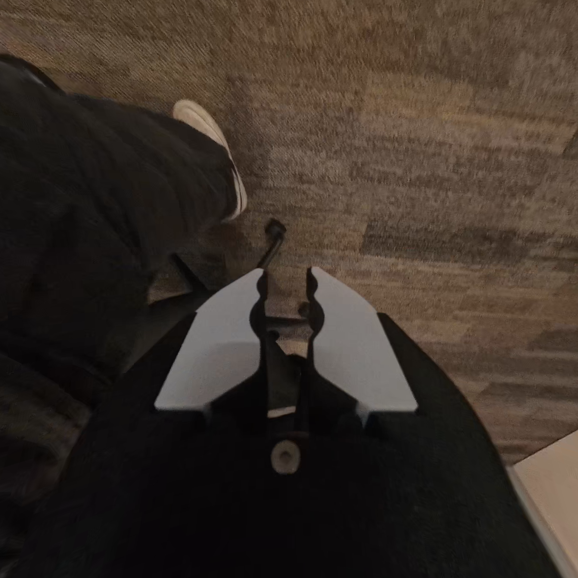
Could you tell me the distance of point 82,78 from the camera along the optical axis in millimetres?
601

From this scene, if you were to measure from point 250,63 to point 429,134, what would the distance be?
19.98 inches

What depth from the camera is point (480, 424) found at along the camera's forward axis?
0.059 metres

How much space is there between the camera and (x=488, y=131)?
26.56 inches

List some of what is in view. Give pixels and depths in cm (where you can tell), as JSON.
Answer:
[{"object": "pale shoe", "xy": [202, 123]}, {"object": "dark trouser leg", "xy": [94, 194], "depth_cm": 22.6}]

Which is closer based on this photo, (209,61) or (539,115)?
(209,61)

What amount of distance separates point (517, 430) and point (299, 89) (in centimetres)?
254.4

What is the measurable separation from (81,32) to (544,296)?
1.746 m

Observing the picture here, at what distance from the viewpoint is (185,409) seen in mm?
61

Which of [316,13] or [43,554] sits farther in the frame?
[316,13]

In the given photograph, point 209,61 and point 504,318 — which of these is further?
point 504,318

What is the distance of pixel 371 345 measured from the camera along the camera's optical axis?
80mm

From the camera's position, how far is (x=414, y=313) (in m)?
1.086

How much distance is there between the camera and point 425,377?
0.070 m

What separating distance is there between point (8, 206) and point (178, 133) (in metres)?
0.359

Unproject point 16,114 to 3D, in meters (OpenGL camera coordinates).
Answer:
(-0.204, 0.131, -0.182)

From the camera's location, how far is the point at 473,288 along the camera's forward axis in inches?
39.54

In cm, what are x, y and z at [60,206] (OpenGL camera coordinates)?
(-18.2, 6.5, -19.3)
